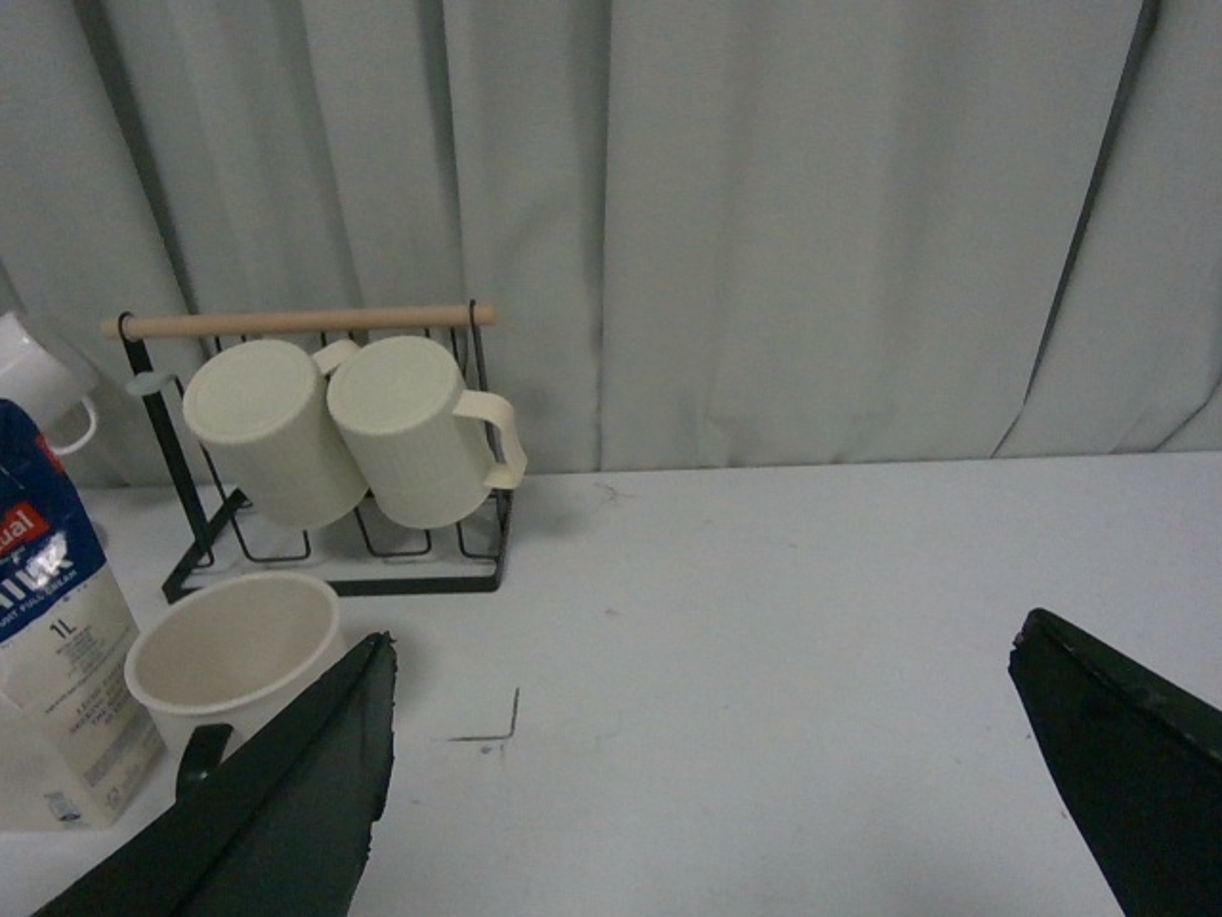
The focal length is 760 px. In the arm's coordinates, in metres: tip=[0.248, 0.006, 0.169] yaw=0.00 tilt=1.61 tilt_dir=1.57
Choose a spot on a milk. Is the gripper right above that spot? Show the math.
Milk: pixel (58, 640)
Going straight down, the gripper lands: below the picture
Gap right in the picture ≈ -0.251 m
Gap up in the picture ≈ 0.173 m
Picture right, in the arm's axes = (cos(yaw), sin(yaw)) = (cos(0.00), sin(0.00)) = (1.000, 0.000)
Picture up, in the arm's axes = (-sin(yaw), cos(yaw)) = (0.000, 1.000)
Move = gap right × picture right + gap up × picture up = -0.251 × (1.000, 0.000) + 0.173 × (0.000, 1.000) = (-0.251, 0.173) m
Target = tip + move = (0.248, 0.006) + (-0.251, 0.173) = (-0.003, 0.179) m
Distance to move = √((-0.251)² + 0.173²) = 0.305 m
Lined up (within 0.02 m)? 0.305 ≥ 0.02, so no
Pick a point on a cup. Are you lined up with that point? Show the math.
Cup: pixel (235, 660)
Going straight down, the gripper lands: below the picture
Gap right in the picture ≈ -0.214 m
Gap up in the picture ≈ 0.229 m
Picture right, in the arm's axes = (cos(yaw), sin(yaw)) = (cos(0.00), sin(0.00)) = (1.000, 0.000)
Picture up, in the arm's axes = (-sin(yaw), cos(yaw)) = (0.000, 1.000)
Move = gap right × picture right + gap up × picture up = -0.214 × (1.000, 0.000) + 0.229 × (0.000, 1.000) = (-0.214, 0.229) m
Target = tip + move = (0.248, 0.006) + (-0.214, 0.229) = (0.034, 0.235) m
Distance to move = √((-0.214)² + 0.229²) = 0.313 m
Lined up (within 0.02 m)? 0.313 ≥ 0.02, so no
